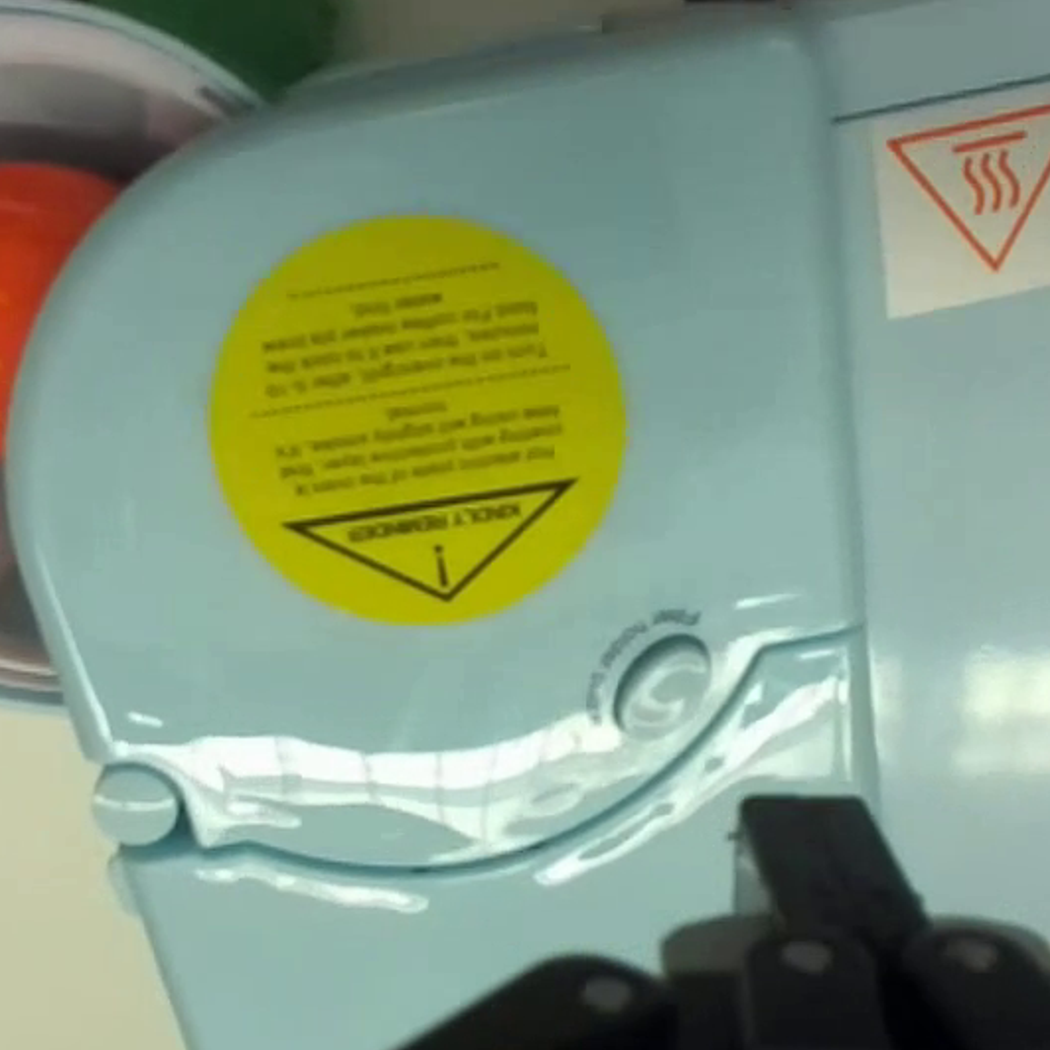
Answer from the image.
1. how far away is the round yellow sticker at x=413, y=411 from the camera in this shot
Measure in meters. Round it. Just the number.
0.23
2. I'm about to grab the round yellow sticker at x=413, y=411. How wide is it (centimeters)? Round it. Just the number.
6
